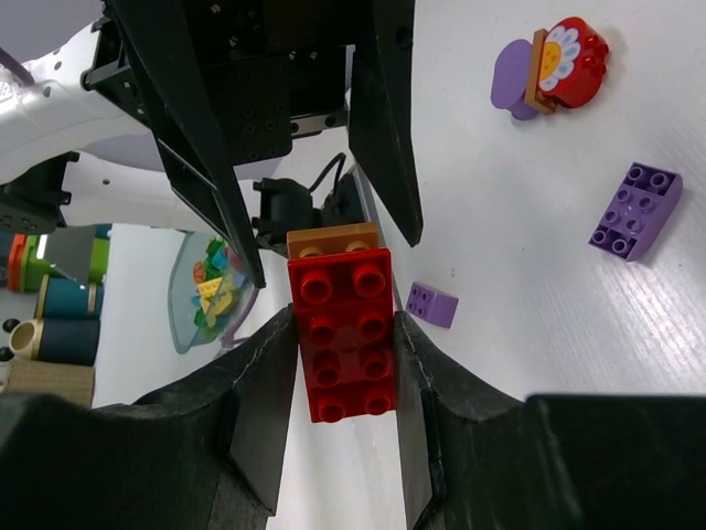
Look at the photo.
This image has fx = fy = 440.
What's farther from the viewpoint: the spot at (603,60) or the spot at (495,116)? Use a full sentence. Given the spot at (603,60) and the spot at (495,116), the farther one from the lens is the spot at (495,116).
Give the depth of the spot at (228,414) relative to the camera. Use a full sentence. The estimated depth of the spot at (228,414) from the camera is 7.1 cm.
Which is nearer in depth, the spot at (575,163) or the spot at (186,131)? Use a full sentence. Looking at the spot at (575,163) and the spot at (186,131), what sits nearer the lens is the spot at (186,131).
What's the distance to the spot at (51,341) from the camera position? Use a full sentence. The spot at (51,341) has a depth from the camera of 205.4 cm.
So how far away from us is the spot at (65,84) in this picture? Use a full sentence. Seen from the camera, the spot at (65,84) lies at a depth of 28.8 cm.
